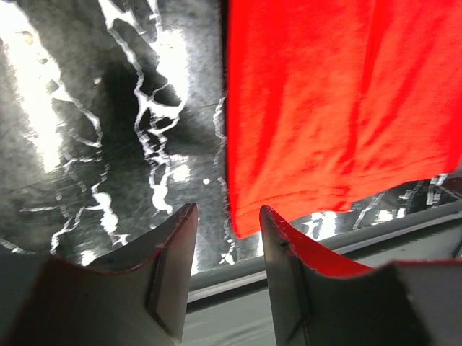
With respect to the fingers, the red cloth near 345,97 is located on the right.
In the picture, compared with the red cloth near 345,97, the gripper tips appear lower.
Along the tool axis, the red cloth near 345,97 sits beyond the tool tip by 0.089 meters.
